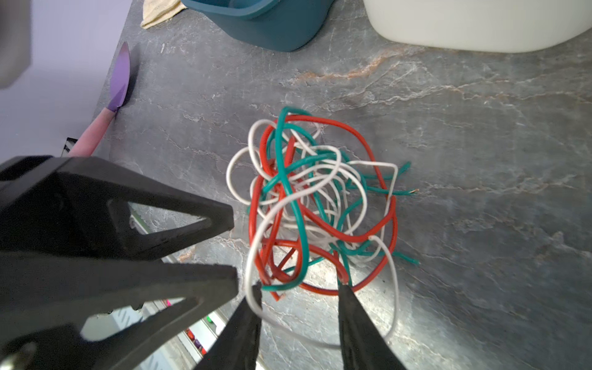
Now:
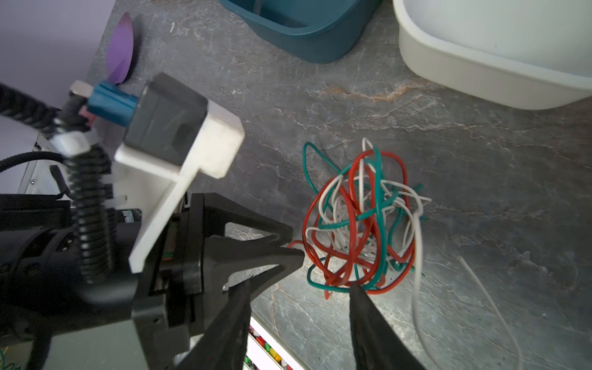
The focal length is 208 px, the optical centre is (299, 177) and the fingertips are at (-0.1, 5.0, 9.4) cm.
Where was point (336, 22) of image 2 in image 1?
out of view
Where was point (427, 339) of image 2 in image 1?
[437, 360]
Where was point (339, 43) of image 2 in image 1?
[301, 23]
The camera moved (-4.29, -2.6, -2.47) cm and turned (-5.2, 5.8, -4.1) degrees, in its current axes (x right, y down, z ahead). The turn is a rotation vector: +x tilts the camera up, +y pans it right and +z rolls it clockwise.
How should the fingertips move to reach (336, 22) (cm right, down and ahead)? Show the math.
Match in image 1: out of view, so can't triangulate
Depth ≈ 15.8 cm
Right of the camera ≈ 2.8 cm
Down from the camera ≈ -11.0 cm
From the fingertips = (right, down, depth) - fingertips = (2.8, -11.0, 15.8) - (-0.1, 5.0, 9.4) = (2.9, -16.0, 6.4) cm
Between the fingers? no
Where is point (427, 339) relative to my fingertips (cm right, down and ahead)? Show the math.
Match in image 1: (437, 360)
Lens distortion: small
Corrected for the turn = (437, 360) rotated by (5.2, -5.8, 4.1) degrees = (389, 328)
Disparity in x = 389 - 427 = -38 px
Pixels from centre = 389 - 299 = 90 px
Depth = (focal length · move right - pixels from centre · move ahead) / disparity = (208 · (-4.29) - 90 · (-2.47)) / (-38) = (-892.32 - (-222.3)) / (-38) = -670.02 / (-38) = 17.6 cm
Right of the camera ≈ 10.9 cm
Down from the camera ≈ 12.9 cm
From the fingertips = (right, down, depth) - fingertips = (10.9, 12.9, 17.6) - (-0.1, 5.0, 9.4) = (11.0, 7.9, 8.2) cm
Between the fingers? no
